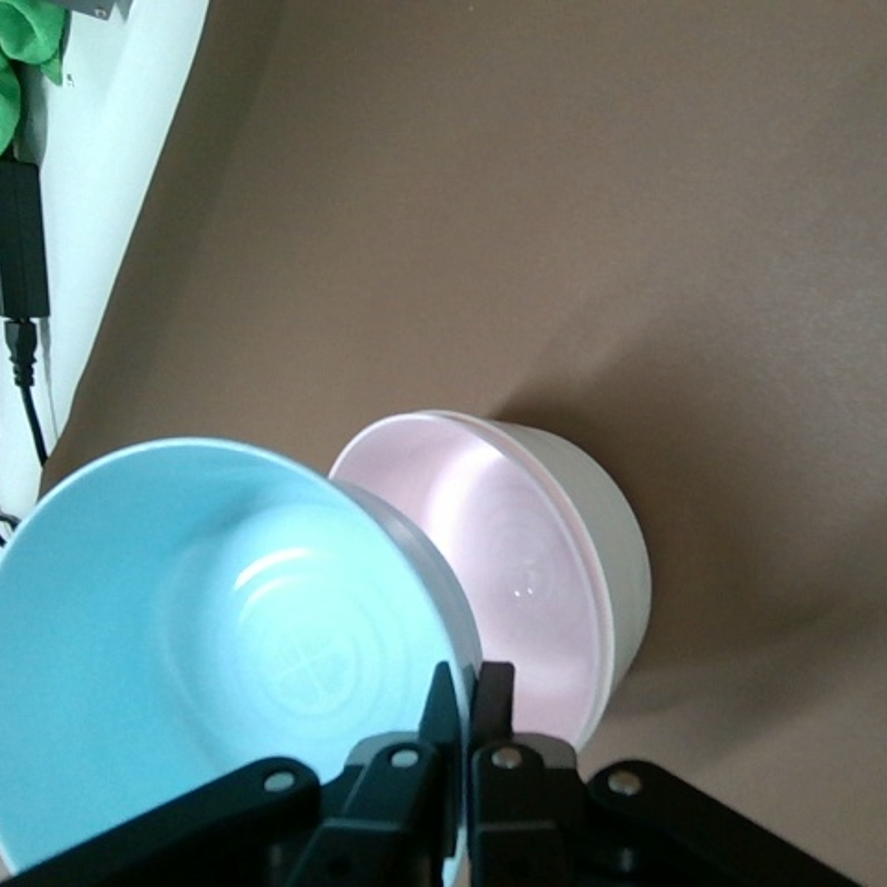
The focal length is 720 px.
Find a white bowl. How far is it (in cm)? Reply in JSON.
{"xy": [612, 536], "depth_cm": 21.2}
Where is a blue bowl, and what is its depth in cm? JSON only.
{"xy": [207, 629], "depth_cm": 19.8}
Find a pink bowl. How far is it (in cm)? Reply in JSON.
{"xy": [492, 536], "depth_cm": 26.5}
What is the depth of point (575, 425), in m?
0.252
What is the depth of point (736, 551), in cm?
22.2
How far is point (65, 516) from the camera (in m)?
0.167
